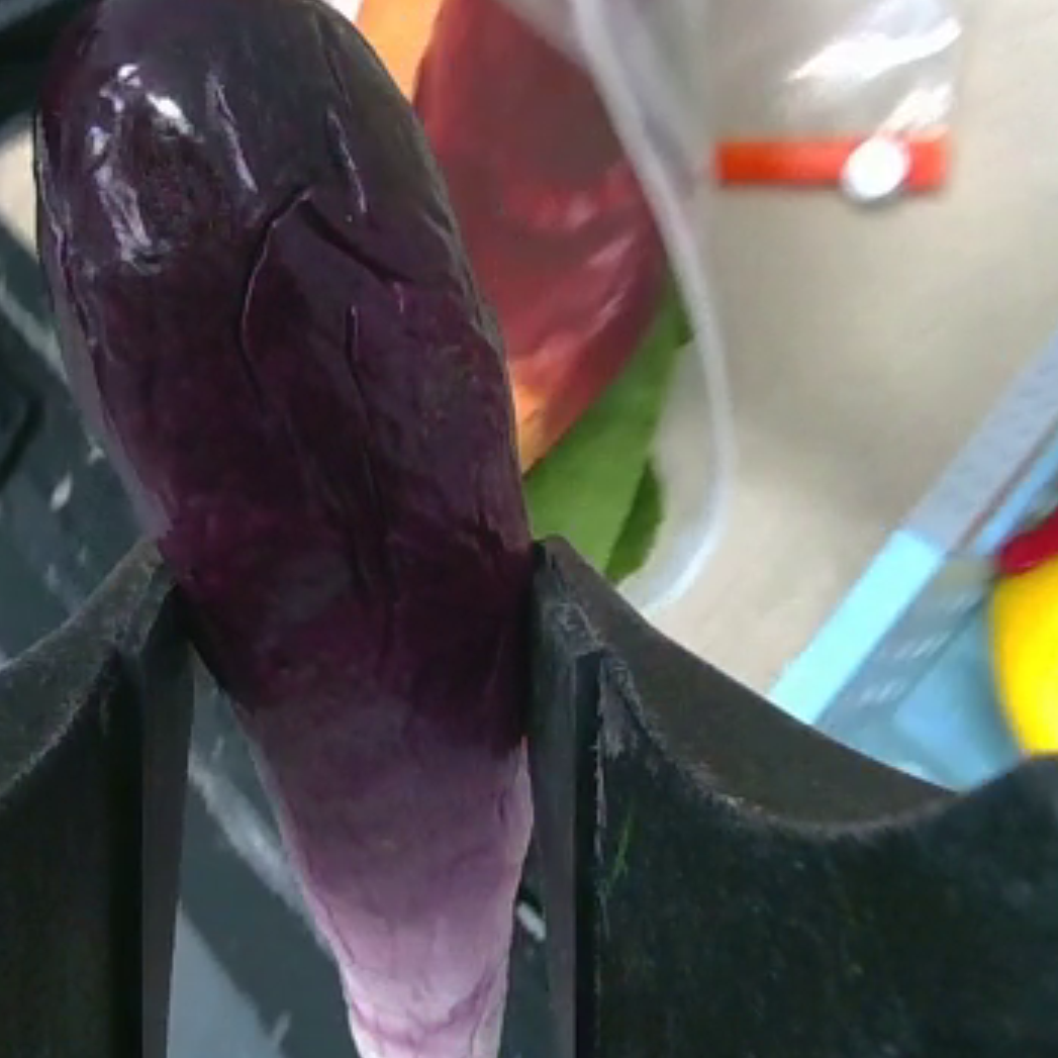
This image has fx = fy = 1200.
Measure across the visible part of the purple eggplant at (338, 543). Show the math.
Real span: about 3.7 cm
Edges: (186, 600), (518, 476)
Span in pixels = sqrt((518 - 186)^2 + (600 - 476)^2) = 354 px
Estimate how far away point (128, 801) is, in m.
0.08
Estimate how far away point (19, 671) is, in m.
0.10
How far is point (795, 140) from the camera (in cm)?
34.9
